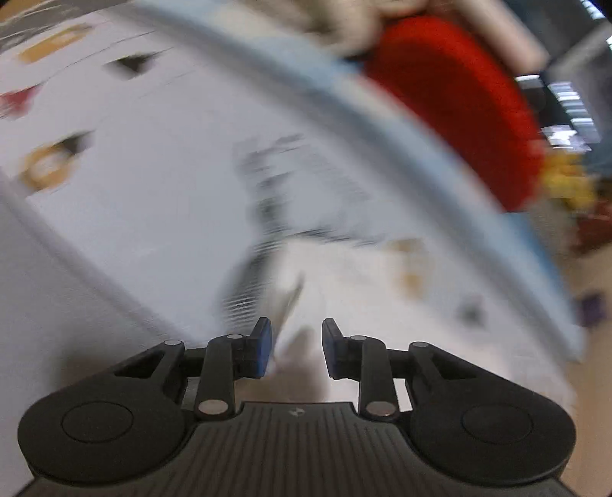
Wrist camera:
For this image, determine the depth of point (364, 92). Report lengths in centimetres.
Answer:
~44.4 cm
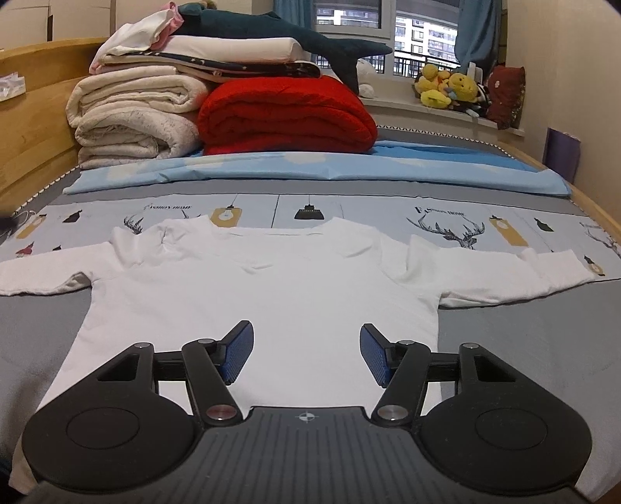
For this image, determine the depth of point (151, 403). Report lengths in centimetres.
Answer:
~5.4 cm
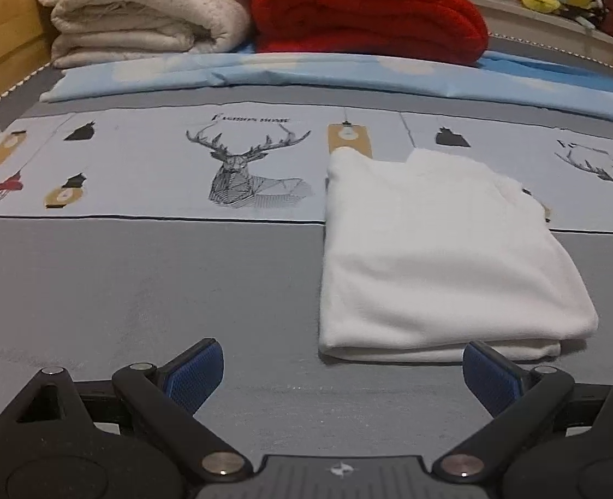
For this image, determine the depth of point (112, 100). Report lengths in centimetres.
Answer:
~70.8 cm
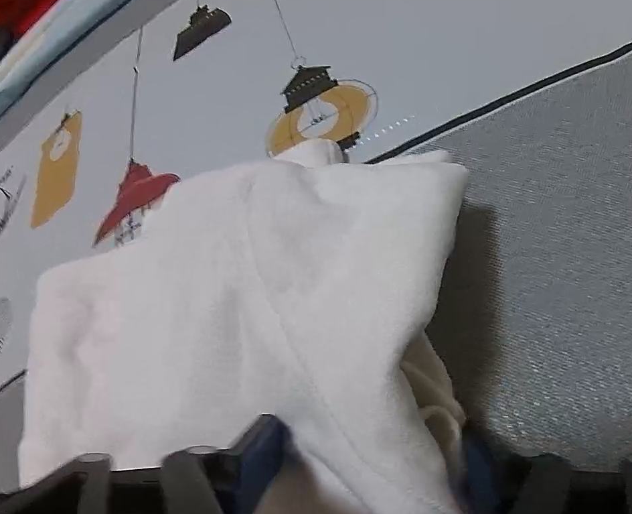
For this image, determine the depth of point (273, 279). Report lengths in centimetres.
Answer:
~16.0 cm
